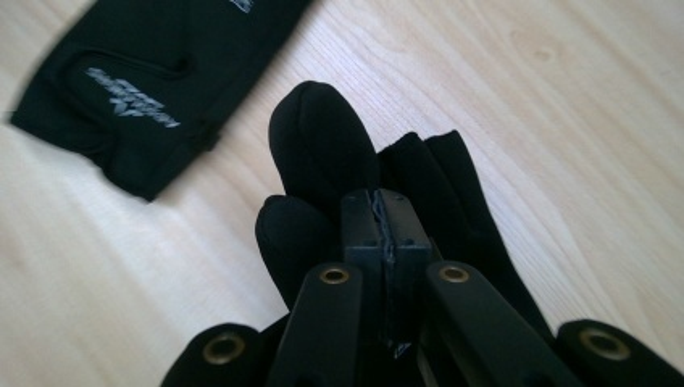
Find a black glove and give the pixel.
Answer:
[323,145]

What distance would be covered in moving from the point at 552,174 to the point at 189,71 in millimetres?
213

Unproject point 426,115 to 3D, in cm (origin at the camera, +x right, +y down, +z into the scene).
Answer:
(5.0, -4.6, 20.3)

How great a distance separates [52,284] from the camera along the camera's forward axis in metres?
0.18

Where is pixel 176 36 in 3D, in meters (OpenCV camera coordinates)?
(-0.089, -0.086, 0.189)

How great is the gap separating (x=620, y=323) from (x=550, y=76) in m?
0.15

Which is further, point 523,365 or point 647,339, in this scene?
point 647,339

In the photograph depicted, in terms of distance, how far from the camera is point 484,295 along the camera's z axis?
0.07 m

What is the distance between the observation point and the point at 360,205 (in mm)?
105

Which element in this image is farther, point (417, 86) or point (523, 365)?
point (417, 86)

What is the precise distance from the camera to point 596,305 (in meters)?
0.20

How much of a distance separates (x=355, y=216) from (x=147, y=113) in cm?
14.4

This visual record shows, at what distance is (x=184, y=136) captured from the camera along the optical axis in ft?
0.60

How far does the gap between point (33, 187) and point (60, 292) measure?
57mm

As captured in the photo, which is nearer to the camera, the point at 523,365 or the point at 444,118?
the point at 523,365

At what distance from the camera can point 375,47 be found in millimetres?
206

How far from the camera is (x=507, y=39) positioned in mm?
212

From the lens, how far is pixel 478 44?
0.21 m
